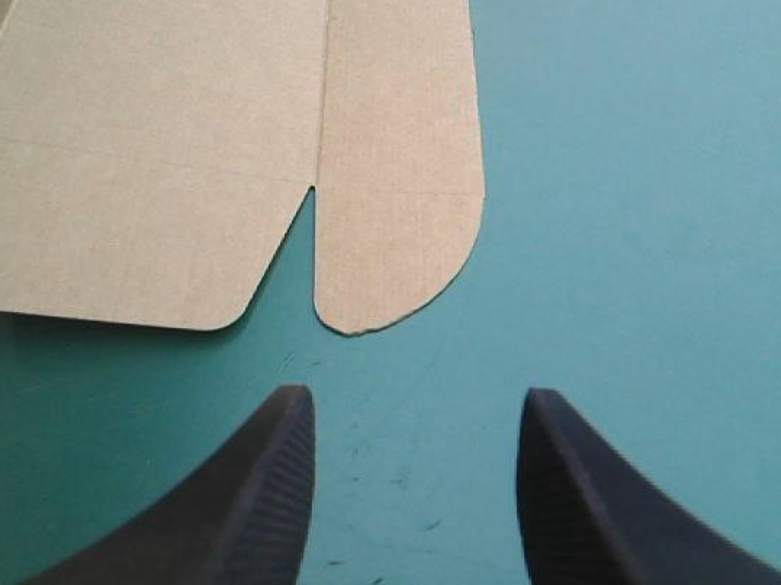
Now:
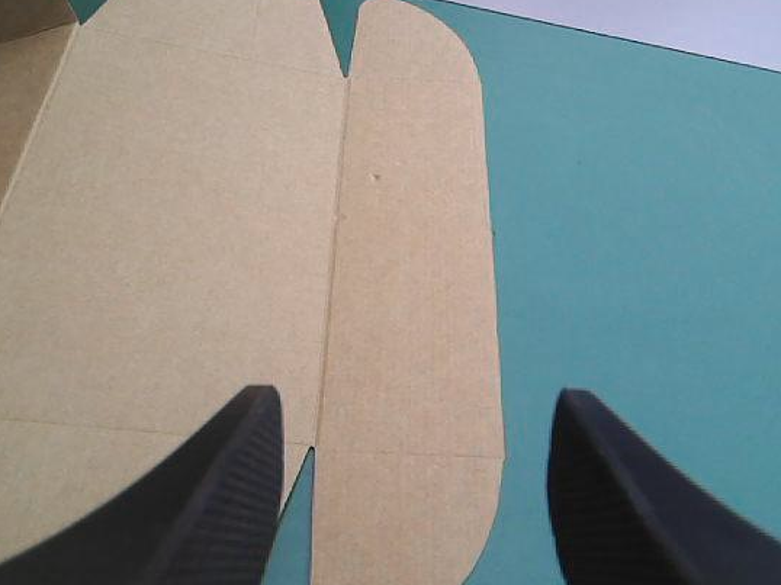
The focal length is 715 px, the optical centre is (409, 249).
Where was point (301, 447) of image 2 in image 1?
[301, 185]
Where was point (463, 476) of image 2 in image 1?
[448, 208]
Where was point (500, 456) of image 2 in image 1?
[480, 194]
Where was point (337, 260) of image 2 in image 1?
[330, 49]
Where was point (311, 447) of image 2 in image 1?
[312, 186]
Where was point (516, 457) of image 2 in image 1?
[494, 196]
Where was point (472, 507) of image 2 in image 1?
[456, 229]
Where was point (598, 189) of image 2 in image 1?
[568, 1]
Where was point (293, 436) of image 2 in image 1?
[296, 175]
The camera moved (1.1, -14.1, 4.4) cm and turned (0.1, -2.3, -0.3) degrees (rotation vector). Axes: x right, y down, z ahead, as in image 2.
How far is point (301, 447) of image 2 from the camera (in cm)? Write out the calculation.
In image 1: (301, 185)
Lens distortion: small
Corrected for the turn = (301, 185) rotated by (-0.1, 2.3, 0.3) degrees = (331, 186)
Shift in y = 186 - 447 = -261 px
Pixels from centre = 186 - 249 = -63 px
Depth = (focal length · move down - pixels from centre · move ahead) / shift = (715 · (-14.1) - (-63) · 4.4) / (-261) = (-10081.5 - (-277.2)) / (-261) = -9804.3 / (-261) = 37.6 cm
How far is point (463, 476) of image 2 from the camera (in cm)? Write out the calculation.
In image 1: (448, 208)
Lens distortion: small
Corrected for the turn = (448, 208) rotated by (-0.1, 2.3, 0.3) degrees = (477, 209)
Shift in y = 209 - 476 = -267 px
Pixels from centre = 209 - 249 = -40 px
Depth = (focal length · move down - pixels from centre · move ahead) / shift = (715 · (-14.1) - (-40) · 4.4) / (-267) = (-10081.5 - (-176)) / (-267) = -9905.5 / (-267) = 37.1 cm
